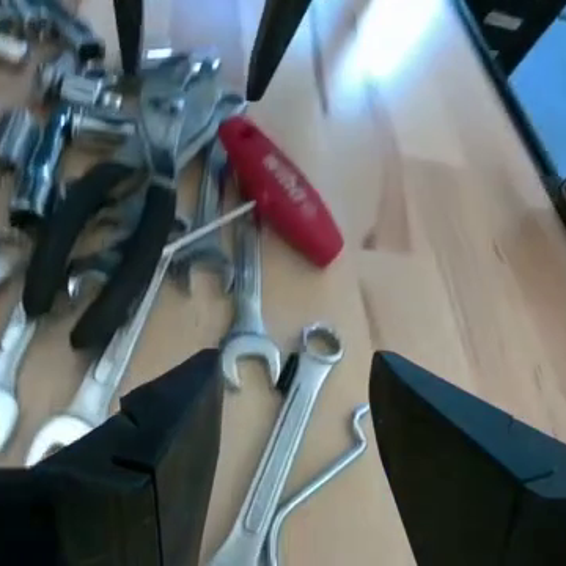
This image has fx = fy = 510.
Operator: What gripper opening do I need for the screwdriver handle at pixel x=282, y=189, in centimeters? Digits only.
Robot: 2.6
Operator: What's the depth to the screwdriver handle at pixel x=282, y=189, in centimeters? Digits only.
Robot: 21.4
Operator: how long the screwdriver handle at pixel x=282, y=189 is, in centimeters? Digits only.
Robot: 7.9
